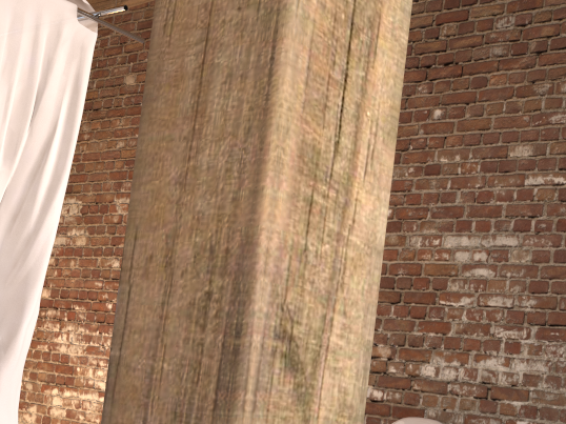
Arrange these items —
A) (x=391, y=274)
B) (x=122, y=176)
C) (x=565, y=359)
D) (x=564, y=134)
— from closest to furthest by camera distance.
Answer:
(x=565, y=359) < (x=564, y=134) < (x=391, y=274) < (x=122, y=176)

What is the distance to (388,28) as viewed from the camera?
1.50 metres

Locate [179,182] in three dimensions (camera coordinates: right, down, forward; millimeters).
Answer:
(-149, -40, 1404)

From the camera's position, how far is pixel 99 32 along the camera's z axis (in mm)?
6297

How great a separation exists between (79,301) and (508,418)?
306 centimetres

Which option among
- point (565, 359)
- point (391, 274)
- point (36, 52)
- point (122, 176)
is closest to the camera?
point (36, 52)

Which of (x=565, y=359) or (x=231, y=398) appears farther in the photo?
(x=565, y=359)

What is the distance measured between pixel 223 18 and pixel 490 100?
9.78ft

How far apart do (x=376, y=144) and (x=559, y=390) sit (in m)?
2.54

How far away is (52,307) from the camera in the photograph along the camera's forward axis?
239 inches

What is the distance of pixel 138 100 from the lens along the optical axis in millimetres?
5902

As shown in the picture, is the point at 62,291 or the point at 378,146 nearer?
the point at 378,146

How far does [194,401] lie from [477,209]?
9.88ft

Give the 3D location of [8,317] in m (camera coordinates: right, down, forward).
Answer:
(-0.82, 0.32, 2.93)

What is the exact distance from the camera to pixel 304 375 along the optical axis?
1332mm

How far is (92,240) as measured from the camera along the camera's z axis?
5.93m

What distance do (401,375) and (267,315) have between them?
3036mm

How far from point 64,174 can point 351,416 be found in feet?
6.03

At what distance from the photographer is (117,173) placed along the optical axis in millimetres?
5897

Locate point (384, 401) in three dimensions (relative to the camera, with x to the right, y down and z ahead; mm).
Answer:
(466, 873, 4230)

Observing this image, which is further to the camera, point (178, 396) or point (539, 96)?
point (539, 96)

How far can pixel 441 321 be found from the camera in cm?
412

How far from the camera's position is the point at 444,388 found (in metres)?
4.02
